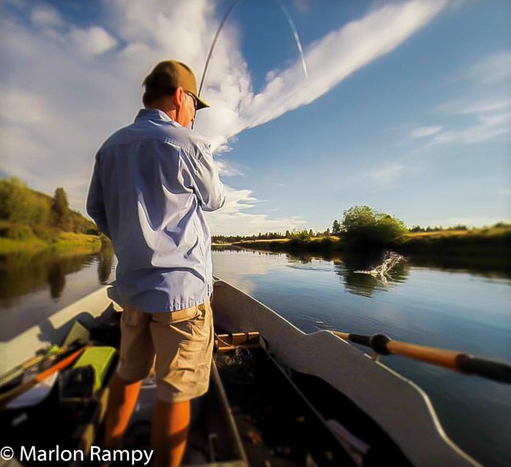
est. length of the light blue shirt: 725 mm
the light blue shirt width, estimated: 477 mm
the man observed depth: 1119 mm
